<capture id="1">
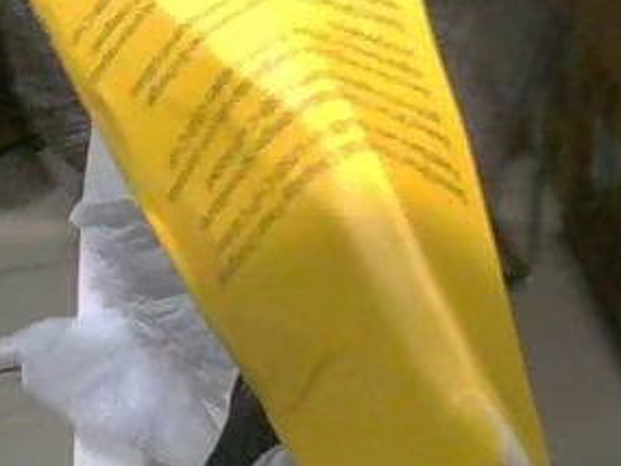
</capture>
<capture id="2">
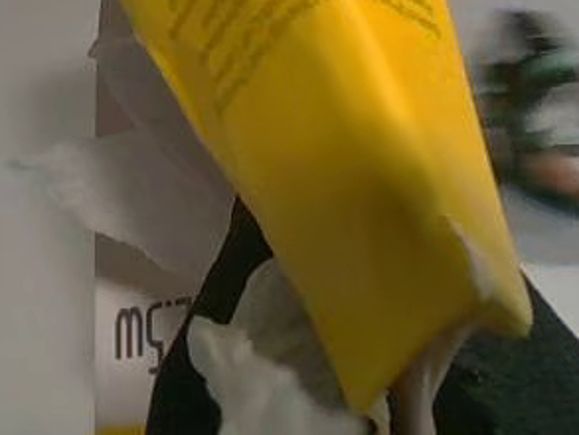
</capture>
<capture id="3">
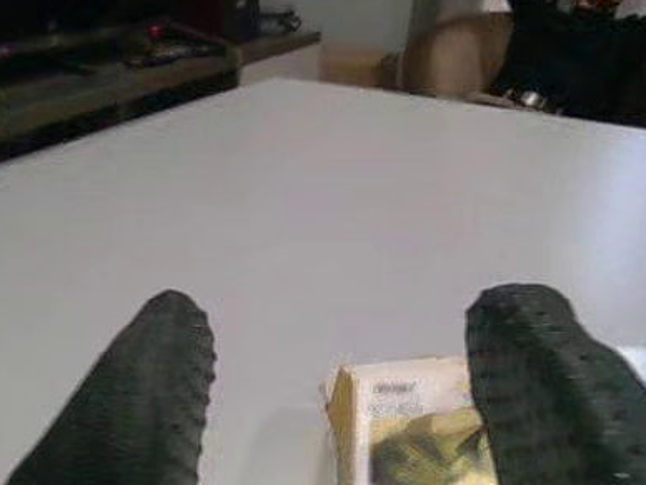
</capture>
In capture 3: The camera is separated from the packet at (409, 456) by 203 mm.
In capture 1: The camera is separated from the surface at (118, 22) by 75 mm.
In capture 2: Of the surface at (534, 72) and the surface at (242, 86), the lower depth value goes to the surface at (242, 86).
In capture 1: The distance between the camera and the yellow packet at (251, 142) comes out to 66 mm.
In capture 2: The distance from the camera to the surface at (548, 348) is 69 mm.
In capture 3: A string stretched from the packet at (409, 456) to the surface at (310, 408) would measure 106 mm.
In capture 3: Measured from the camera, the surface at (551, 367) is 76 mm away.
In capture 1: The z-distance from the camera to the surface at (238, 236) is 67 mm.
